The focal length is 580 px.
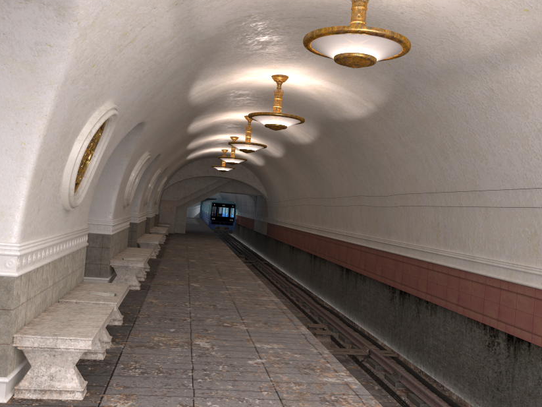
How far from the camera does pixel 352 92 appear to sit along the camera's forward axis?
32.8 ft

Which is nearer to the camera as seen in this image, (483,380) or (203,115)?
(483,380)

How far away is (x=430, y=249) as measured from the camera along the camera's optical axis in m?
10.2

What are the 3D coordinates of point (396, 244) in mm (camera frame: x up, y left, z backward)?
(-829, -2556, -11832)

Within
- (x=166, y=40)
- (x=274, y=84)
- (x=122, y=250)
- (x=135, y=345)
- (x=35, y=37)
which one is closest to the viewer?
(x=35, y=37)

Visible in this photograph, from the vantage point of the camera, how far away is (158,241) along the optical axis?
16631 mm

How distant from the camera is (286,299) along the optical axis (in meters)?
18.6

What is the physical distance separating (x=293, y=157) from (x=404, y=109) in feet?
31.6

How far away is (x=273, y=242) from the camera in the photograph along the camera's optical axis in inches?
1127

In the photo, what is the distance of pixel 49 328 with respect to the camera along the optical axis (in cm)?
494

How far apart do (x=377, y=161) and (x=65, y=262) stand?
7.19 m

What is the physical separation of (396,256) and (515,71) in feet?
20.5

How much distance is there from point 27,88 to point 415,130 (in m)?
6.59

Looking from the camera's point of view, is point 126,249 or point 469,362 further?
point 126,249

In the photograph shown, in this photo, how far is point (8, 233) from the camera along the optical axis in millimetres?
4576

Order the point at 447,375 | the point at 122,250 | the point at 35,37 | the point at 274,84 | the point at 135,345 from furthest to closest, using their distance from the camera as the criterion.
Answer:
the point at 122,250, the point at 274,84, the point at 447,375, the point at 135,345, the point at 35,37

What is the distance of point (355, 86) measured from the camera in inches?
379

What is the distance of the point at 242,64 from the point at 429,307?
532 cm

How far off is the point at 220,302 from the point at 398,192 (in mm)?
4153

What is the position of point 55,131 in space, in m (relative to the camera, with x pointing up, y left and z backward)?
(0.59, 1.76, -4.81)

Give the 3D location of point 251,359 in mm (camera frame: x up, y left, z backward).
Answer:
(-1712, 217, -6445)

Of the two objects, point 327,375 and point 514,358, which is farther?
point 514,358

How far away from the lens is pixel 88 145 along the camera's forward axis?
6194 mm
